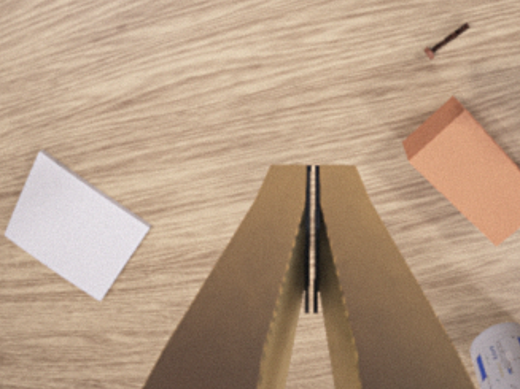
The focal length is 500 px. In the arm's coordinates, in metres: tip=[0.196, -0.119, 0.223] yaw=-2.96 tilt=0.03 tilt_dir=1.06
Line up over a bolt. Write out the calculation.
Bolt: at (446, 42)
Going straight down, the gripper lands at: (319, 62)
Gap right in the picture ≈ 0.067 m
Gap up in the picture ≈ 0.014 m
Picture right, in the arm's axes = (cos(yaw), sin(yaw)) = (cos(-2.96), sin(-2.96)) = (-0.984, -0.181)
Picture up, in the arm's axes = (-sin(yaw), cos(yaw)) = (0.181, -0.984)
Move = gap right × picture right + gap up × picture up = 0.067 × (-0.984, -0.181) + 0.014 × (0.181, -0.984) = (-0.063, -0.026) m
Target = tip + move = (0.196, -0.119) + (-0.063, -0.026) = (0.133, -0.145) m
Distance to move = √((-0.063)² + (-0.026)²) = 0.068 m
Already lined up (within 0.02 m)? 0.068 ≥ 0.02, so no
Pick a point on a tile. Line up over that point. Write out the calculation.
Tile: at (73, 226)
Going straight down, the gripper lands at: (319, 62)
Gap right in the picture ≈ -0.161 m
Gap up in the picture ≈ -0.110 m
Picture right, in the arm's axes = (cos(yaw), sin(yaw)) = (cos(-2.96), sin(-2.96)) = (-0.984, -0.181)
Picture up, in the arm's axes = (-sin(yaw), cos(yaw)) = (0.181, -0.984)
Move = gap right × picture right + gap up × picture up = -0.161 × (-0.984, -0.181) + (-0.110) × (0.181, -0.984) = (0.139, 0.137) m
Target = tip + move = (0.196, -0.119) + (0.139, 0.137) = (0.335, 0.018) m
Distance to move = √(0.139² + 0.137²) = 0.195 m
Already lined up (within 0.02 m)? 0.195 ≥ 0.02, so no
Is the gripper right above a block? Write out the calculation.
Block: at (473, 172)
Going straight down, the gripper lands at: (319, 62)
Gap right in the picture ≈ 0.083 m
Gap up in the picture ≈ -0.051 m
Picture right, in the arm's axes = (cos(yaw), sin(yaw)) = (cos(-2.96), sin(-2.96)) = (-0.984, -0.181)
Picture up, in the arm's axes = (-sin(yaw), cos(yaw)) = (0.181, -0.984)
Move = gap right × picture right + gap up × picture up = 0.083 × (-0.984, -0.181) + (-0.051) × (0.181, -0.984) = (-0.091, 0.035) m
Target = tip + move = (0.196, -0.119) + (-0.091, 0.035) = (0.105, -0.084) m
Distance to move = √((-0.091)² + 0.035²) = 0.097 m
Lined up (within 0.02 m)? 0.097 ≥ 0.02, so no
